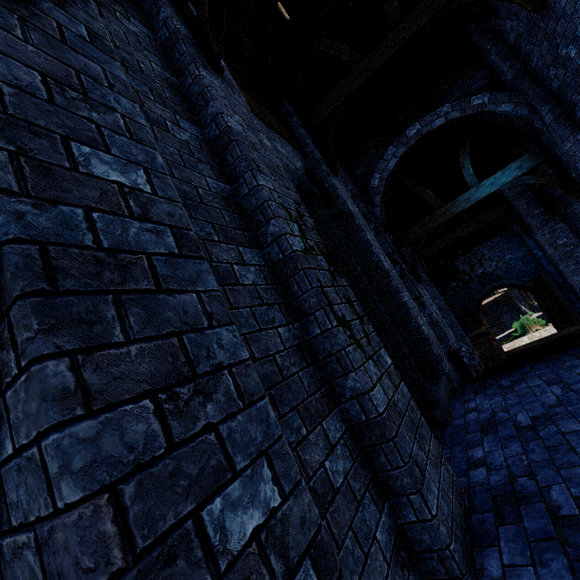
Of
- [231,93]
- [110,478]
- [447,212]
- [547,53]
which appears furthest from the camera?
[447,212]

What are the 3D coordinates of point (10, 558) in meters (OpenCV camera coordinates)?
(-0.84, 0.81, 0.87)

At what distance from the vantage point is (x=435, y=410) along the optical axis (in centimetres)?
349

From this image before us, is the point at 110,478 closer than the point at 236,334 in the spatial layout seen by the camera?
Yes

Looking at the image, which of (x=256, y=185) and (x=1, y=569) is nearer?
(x=1, y=569)

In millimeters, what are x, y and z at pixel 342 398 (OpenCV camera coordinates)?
(420, 874, 2340)

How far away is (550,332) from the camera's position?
1677cm

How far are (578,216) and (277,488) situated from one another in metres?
15.8

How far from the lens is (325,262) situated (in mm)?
3033

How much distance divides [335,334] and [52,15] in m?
2.60

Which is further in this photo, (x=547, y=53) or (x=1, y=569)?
(x=547, y=53)

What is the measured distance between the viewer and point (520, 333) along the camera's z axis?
2084 centimetres

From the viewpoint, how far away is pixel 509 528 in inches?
86.0

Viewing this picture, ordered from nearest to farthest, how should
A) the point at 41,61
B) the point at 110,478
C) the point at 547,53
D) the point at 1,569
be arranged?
the point at 110,478
the point at 1,569
the point at 41,61
the point at 547,53

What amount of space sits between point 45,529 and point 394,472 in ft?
6.95

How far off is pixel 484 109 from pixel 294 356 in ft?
29.5

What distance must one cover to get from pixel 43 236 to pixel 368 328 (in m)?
2.68

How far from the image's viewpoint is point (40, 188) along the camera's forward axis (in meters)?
1.00

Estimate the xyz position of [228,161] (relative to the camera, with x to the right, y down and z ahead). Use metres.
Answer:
(-0.61, -1.27, 2.88)

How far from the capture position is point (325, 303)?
247 centimetres

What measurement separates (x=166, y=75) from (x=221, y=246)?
2239mm

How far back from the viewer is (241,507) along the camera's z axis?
978mm

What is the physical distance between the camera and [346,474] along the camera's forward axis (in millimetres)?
1979
